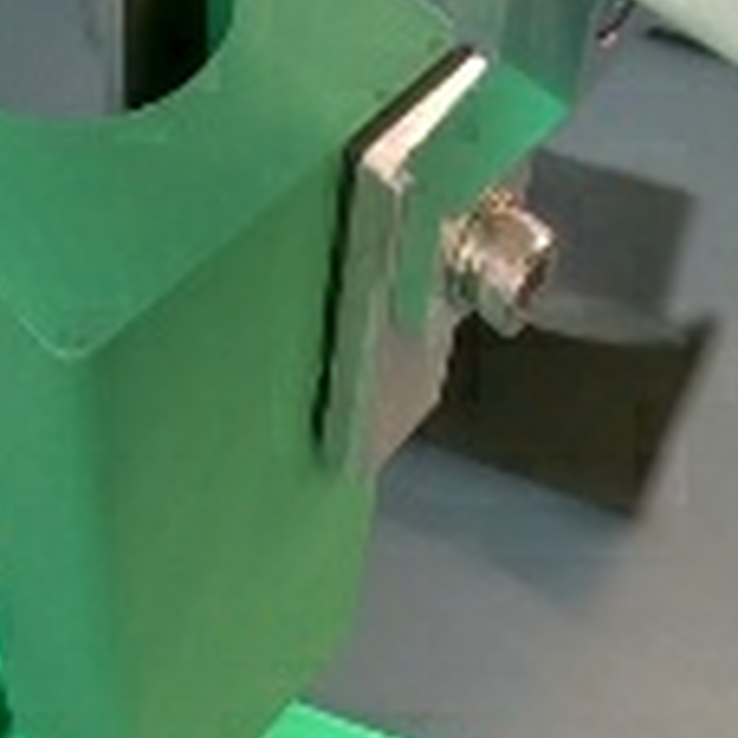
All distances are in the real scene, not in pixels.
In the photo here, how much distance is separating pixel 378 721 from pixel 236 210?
238 millimetres

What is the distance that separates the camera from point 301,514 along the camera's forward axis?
157 millimetres

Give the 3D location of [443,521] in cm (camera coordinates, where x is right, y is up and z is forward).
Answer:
(2.6, -4.2, 37.8)

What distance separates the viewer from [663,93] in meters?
0.536

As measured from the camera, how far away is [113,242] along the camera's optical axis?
0.110m

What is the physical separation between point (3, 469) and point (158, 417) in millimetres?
26

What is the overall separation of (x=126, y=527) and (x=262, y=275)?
0.092ft

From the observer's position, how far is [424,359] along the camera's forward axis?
0.492ft

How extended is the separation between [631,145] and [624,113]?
1.9 cm

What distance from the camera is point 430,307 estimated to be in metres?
0.125

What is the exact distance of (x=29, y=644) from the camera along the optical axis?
0.151 m

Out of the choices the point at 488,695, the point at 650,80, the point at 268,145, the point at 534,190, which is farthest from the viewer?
the point at 650,80

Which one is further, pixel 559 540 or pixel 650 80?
pixel 650 80

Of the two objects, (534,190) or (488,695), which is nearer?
(488,695)

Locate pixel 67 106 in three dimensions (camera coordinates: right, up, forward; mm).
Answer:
(-144, 95, 481)

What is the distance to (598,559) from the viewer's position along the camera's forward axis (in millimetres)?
379

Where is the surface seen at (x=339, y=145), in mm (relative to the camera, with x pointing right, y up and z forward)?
(-4, 19, 123)

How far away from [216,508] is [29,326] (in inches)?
1.58

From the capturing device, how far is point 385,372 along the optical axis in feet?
0.462

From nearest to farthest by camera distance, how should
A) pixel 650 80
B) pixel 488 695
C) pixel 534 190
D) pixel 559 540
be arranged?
pixel 488 695 < pixel 559 540 < pixel 534 190 < pixel 650 80

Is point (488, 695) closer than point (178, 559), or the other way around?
point (178, 559)

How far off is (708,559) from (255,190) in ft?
1.007

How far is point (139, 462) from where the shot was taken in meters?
0.116
